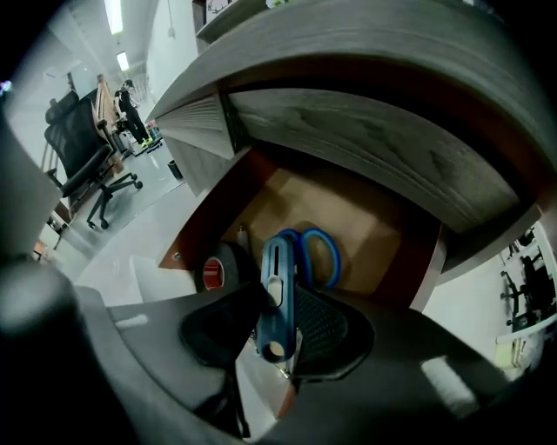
the blue utility knife at (277, 288) camera depth: 101 mm
the wooden drawer at (348, 204) distance from viewpoint: 130 mm
Distance (the wooden drawer at (348, 204), the black tape roll at (218, 272)): 172 mm
depth margin the thin pen at (242, 235) over the surface at (271, 117): 61 mm
lens-to-black tape roll at (218, 272) distance: 150 mm
the thin pen at (242, 235) to the surface at (198, 297) straight line: 93 mm
